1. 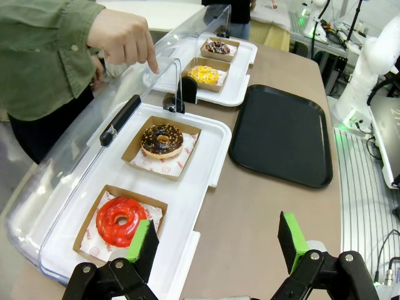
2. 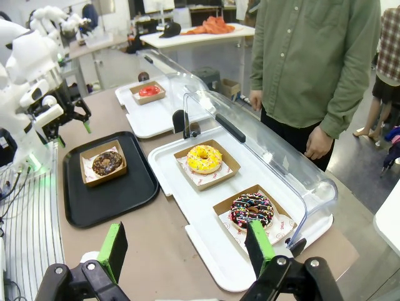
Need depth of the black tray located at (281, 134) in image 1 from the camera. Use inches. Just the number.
22.6
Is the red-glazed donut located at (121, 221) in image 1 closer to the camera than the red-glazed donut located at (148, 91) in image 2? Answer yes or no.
Yes
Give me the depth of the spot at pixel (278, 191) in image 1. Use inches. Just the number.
18.3
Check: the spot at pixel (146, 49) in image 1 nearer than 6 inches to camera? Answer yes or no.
No
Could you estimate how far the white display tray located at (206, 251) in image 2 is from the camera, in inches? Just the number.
16.6
